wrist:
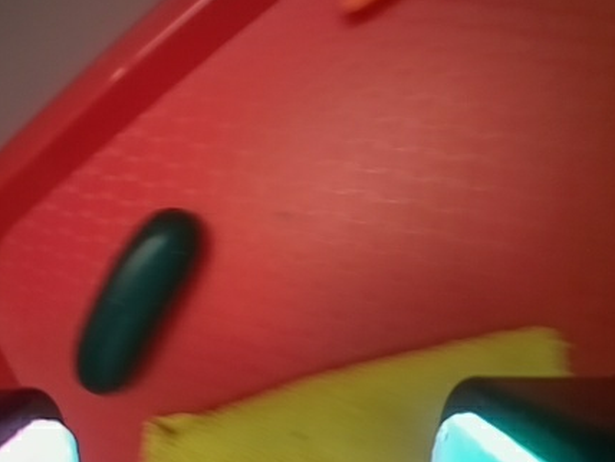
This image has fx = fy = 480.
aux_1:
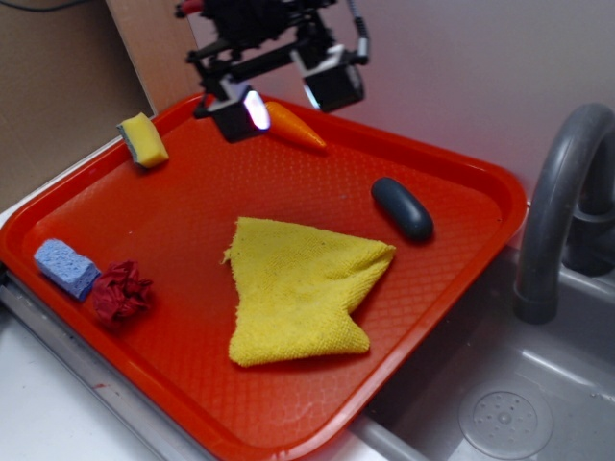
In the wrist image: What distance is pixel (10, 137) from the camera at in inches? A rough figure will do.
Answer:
7
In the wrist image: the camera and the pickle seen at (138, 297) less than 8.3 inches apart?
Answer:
yep
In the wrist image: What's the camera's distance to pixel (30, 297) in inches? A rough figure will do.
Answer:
7
